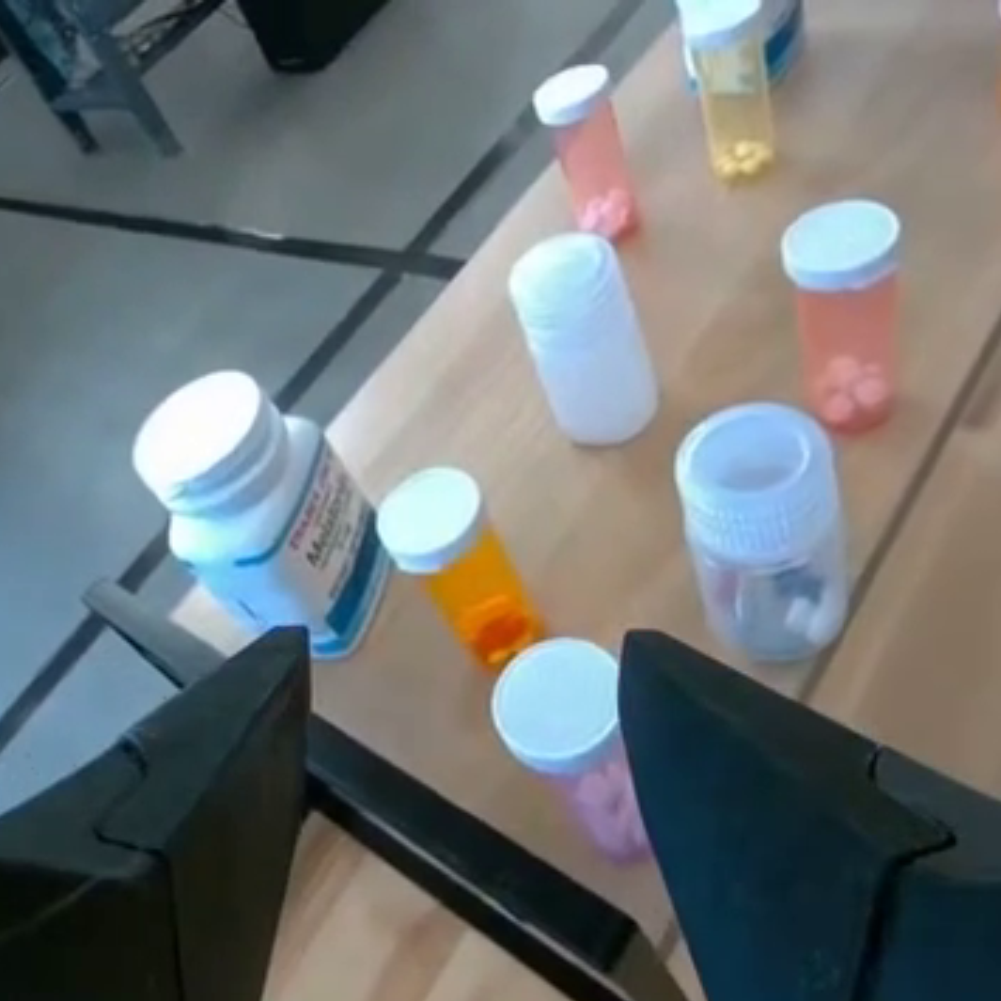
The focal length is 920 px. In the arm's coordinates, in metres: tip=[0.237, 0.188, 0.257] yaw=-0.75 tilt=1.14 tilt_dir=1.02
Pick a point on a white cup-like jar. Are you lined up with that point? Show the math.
White cup-like jar: pixel (751, 463)
Spot straight below the gripper: (652, 928)
Error right in the picture ≈ 0.045 m
Error up in the picture ≈ 0.085 m
Picture right, in the arm's axes = (cos(yaw), sin(yaw)) = (cos(-0.75), sin(-0.75)) = (0.732, -0.682)
Picture up, in the arm's axes = (-sin(yaw), cos(yaw)) = (0.682, 0.732)
Move = error right × picture right + error up × picture up = 0.045 × (0.732, -0.682) + 0.085 × (0.682, 0.732) = (0.091, 0.032) m
Goal = tip + move = (0.237, 0.188) + (0.091, 0.032) = (0.328, 0.220) m
Distance to move = √(0.091² + 0.032²) = 0.096 m
Lined up (within 0.02 m)? 0.096 ≥ 0.02, so no
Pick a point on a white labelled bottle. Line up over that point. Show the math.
White labelled bottle: pixel (570, 294)
Spot straight below the gripper: (652, 928)
Error right in the picture ≈ 0.015 m (measured parallel to the ground, though from here the point appears left of the landing spot)
Error up in the picture ≈ 0.158 m
Picture right, in the arm's axes = (cos(yaw), sin(yaw)) = (cos(-0.75), sin(-0.75)) = (0.732, -0.682)
Picture up, in the arm's axes = (-sin(yaw), cos(yaw)) = (0.682, 0.732)
Move = error right × picture right + error up × picture up = 0.015 × (0.732, -0.682) + 0.158 × (0.682, 0.732) = (0.119, 0.105) m
Goal = tip + move = (0.237, 0.188) + (0.119, 0.105) = (0.356, 0.293) m
Distance to move = √(0.119² + 0.105²) = 0.159 m
Lined up already (within 0.02 m)? 0.159 ≥ 0.02, so no
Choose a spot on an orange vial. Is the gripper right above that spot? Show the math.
Orange vial: pixel (838, 241)
Spot straight below the gripper: (652, 928)
Error right in the picture ≈ 0.082 m
Error up in the picture ≈ 0.144 m
Picture right, in the arm's axes = (cos(yaw), sin(yaw)) = (cos(-0.75), sin(-0.75)) = (0.732, -0.682)
Picture up, in the arm's axes = (-sin(yaw), cos(yaw)) = (0.682, 0.732)
Move = error right × picture right + error up × picture up = 0.082 × (0.732, -0.682) + 0.144 × (0.682, 0.732) = (0.158, 0.049) m
Goal = tip + move = (0.237, 0.188) + (0.158, 0.049) = (0.395, 0.237) m
Distance to move = √(0.158² + 0.049²) = 0.165 m
Lined up (within 0.02 m)? 0.165 ≥ 0.02, so no
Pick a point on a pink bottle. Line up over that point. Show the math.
Pink bottle: pixel (570, 100)
Spot straight below the gripper: (652, 928)
Error right in the picture ≈ 0.032 m (measured parallel to the ground, though from here the point appears left of the landing spot)
Error up in the picture ≈ 0.263 m
Picture right, in the arm's axes = (cos(yaw), sin(yaw)) = (cos(-0.75), sin(-0.75)) = (0.732, -0.682)
Picture up, in the arm's axes = (-sin(yaw), cos(yaw)) = (0.682, 0.732)
Move = error right × picture right + error up × picture up = 0.032 × (0.732, -0.682) + 0.263 × (0.682, 0.732) = (0.203, 0.171) m
Goal = tip + move = (0.237, 0.188) + (0.203, 0.171) = (0.440, 0.359) m
Distance to move = √(0.203² + 0.171²) = 0.265 m
Lined up already (within 0.02 m)? 0.265 ≥ 0.02, so no
